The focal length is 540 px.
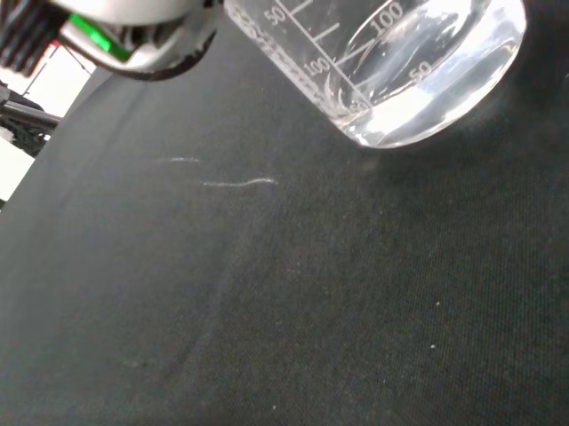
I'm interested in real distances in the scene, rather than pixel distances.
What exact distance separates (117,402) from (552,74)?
0.572ft

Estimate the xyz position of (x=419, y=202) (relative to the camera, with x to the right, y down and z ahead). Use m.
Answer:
(0.036, -0.003, 0.147)

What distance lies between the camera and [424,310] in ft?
0.410

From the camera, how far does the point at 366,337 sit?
0.132 metres

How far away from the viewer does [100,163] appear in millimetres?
415

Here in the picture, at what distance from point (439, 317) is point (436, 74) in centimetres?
6.8

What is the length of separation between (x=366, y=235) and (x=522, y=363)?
6.0cm

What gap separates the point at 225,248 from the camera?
0.206 metres

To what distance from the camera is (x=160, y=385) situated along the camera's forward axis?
0.600 feet

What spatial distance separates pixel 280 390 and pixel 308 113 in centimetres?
12.0

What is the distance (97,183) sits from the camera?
391mm

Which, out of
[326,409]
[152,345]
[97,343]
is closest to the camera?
[326,409]

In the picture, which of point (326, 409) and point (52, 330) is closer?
point (326, 409)

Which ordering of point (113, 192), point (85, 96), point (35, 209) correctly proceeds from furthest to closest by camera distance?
1. point (85, 96)
2. point (35, 209)
3. point (113, 192)

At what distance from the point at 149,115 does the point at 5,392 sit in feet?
0.672

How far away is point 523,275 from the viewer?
11.3 centimetres

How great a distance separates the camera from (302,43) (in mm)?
148

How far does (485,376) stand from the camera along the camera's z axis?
0.106 metres

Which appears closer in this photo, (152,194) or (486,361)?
(486,361)

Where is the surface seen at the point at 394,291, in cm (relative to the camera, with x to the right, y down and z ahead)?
(2.7, 1.9, 13.5)

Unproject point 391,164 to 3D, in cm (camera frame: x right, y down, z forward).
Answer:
(3.2, -1.5, 16.5)

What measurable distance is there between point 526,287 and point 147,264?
177mm

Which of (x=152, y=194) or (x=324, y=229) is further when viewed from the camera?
(x=152, y=194)
